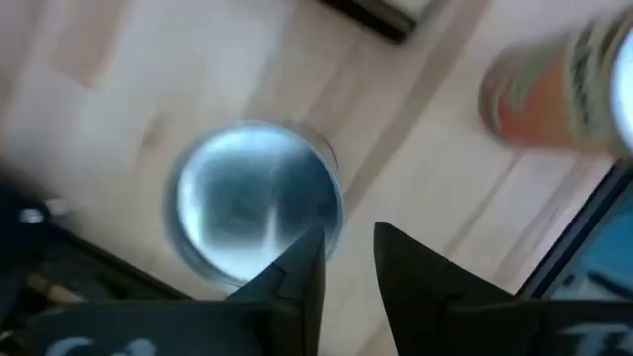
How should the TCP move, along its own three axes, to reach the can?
Right by 9.2 centimetres, up by 4.6 centimetres and forward by 4.6 centimetres.

